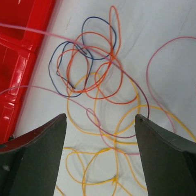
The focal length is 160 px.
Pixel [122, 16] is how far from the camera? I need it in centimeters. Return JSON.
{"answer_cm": 24.2}

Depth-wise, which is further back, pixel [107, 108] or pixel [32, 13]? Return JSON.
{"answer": "pixel [32, 13]"}

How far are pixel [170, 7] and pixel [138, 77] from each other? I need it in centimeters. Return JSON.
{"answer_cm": 9.6}

